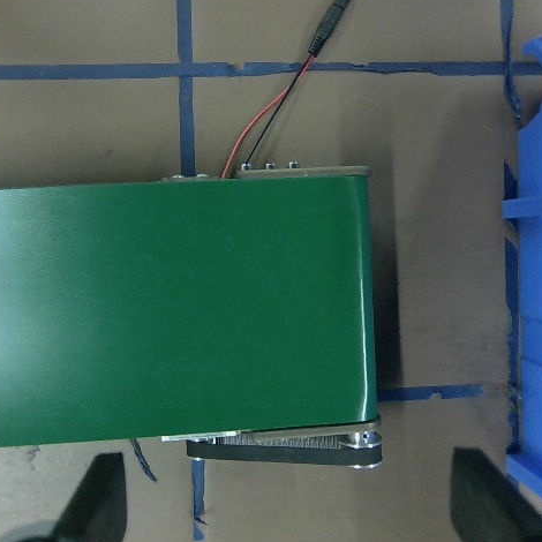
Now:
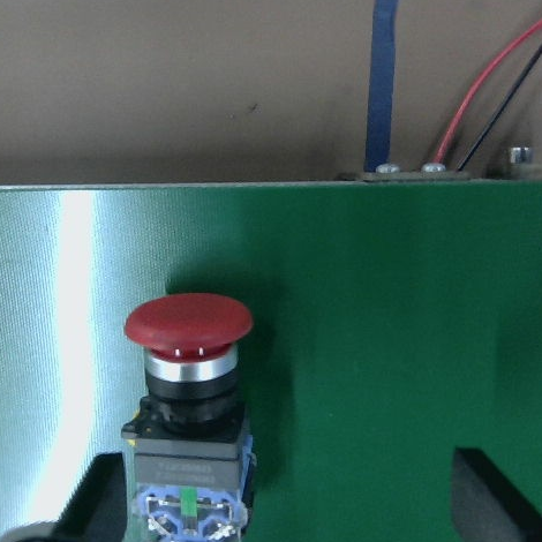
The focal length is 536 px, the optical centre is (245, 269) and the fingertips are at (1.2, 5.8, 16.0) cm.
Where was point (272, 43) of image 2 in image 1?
[120, 114]
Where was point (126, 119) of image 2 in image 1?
[26, 159]
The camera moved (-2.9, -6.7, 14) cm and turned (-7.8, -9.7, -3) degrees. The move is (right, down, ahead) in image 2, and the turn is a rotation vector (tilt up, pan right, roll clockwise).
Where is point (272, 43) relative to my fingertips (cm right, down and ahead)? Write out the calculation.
Match in image 1: (120, 114)
Lens distortion: small
With the camera's turn undone = (120, 114) rotated by (7.8, 9.7, 3) degrees = (219, 32)
Shift in x = 219 - 272 = -53 px
Pixels from centre = 219 - 245 = -26 px
Depth = (focal length * move right - pixels from centre * move ahead) / shift = (536 * (-2.9) - (-26) * 14) / (-53) = (-1554.4 - (-364)) / (-53) = -1190.4 / (-53) = 22.5 cm
Right of the camera = (x - centre x) * depth / focal length = (272 - 245) * 22.5 / 536 = 1.1 cm
Down from the camera = (y - centre y) * depth / focal length = (43 - 269) * 22.5 / 536 = -9.5 cm
Offset = (right, down, depth) - fingertips = (1.1, -9.5, 22.5) - (1.2, 5.8, 16.0) = (-0.1, -15.3, 6.5) cm
Between the fingers? no
